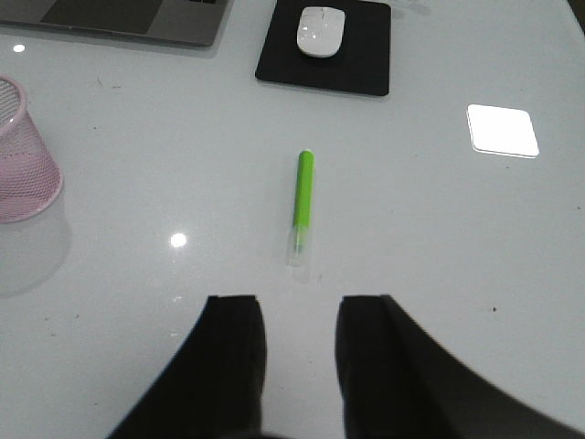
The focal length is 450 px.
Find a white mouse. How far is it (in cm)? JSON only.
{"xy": [320, 32], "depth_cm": 57.3}
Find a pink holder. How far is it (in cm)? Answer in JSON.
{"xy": [31, 178], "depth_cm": 39.2}
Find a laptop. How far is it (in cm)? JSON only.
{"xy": [187, 22], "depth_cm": 59.4}
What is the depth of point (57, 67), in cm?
53.9
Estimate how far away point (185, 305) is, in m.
0.374
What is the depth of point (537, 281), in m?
0.406
